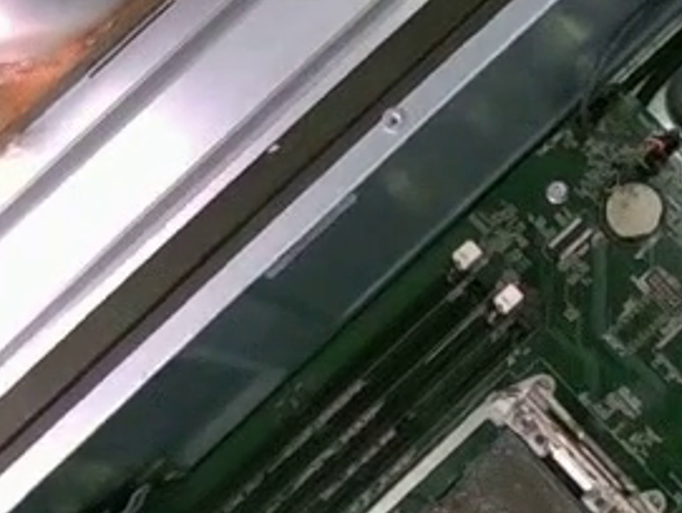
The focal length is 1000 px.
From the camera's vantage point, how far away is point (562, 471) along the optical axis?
1.092 ft

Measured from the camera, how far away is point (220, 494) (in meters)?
0.353

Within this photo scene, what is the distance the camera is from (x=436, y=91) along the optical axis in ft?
0.689

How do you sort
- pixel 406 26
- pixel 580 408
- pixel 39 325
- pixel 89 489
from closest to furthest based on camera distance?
1. pixel 406 26
2. pixel 89 489
3. pixel 580 408
4. pixel 39 325

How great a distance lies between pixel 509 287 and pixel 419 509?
0.083 m

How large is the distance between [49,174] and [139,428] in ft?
0.500

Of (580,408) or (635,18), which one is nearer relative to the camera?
(635,18)

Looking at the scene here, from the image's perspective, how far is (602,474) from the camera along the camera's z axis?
33.1cm

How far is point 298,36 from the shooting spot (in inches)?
15.58

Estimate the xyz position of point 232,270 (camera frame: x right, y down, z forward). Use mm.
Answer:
(-21, 3, 212)

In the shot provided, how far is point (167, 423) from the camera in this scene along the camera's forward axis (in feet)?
1.008

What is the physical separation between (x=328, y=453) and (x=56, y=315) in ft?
0.389

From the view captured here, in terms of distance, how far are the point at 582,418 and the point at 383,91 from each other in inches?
6.73

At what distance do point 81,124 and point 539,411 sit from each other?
0.676 feet

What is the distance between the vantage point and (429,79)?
21.1 cm

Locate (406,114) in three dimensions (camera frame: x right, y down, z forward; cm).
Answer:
(1.4, -2.9, 21.1)

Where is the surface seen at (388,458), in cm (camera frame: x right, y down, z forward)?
(1.7, 7.0, 34.5)

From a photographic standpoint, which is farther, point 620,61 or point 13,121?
point 13,121

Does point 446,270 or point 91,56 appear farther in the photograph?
point 91,56

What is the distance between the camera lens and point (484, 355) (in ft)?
1.132

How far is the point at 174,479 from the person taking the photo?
356mm

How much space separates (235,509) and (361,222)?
131mm

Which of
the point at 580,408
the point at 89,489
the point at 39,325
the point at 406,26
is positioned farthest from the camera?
the point at 39,325
